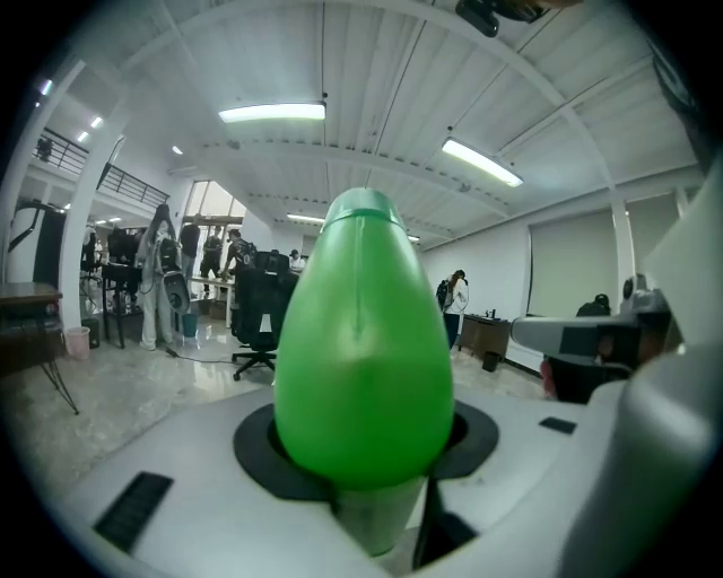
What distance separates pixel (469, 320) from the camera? 3.13 m
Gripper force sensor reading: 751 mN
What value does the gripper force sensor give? The gripper force sensor reads 751 mN.
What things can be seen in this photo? In view are a green plastic object, parts of the gripper, an office chair, desks, several people, bins, a railing and ceiling lights.
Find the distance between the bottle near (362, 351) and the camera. 0.08 m
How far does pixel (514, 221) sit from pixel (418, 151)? 2.48 m
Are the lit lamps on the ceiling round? No, the lit lamps on the ceiling are long and rectangular.
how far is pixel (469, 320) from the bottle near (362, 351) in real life 3.77 m
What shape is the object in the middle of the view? It is a rounded, tapered shape, narrower at the top and wider toward the bottom.
